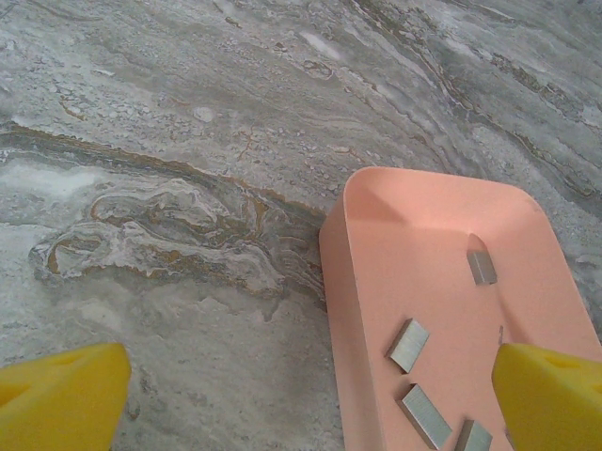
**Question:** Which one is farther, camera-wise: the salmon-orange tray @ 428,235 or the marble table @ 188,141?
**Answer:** the salmon-orange tray

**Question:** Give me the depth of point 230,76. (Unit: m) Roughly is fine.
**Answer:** approximately 0.22m

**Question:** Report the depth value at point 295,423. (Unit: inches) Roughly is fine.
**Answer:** approximately 6in

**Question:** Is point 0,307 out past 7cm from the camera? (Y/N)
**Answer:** Y

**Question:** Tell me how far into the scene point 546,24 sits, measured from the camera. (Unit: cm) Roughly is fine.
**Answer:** approximately 44cm

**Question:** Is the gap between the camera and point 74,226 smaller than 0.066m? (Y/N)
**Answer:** N

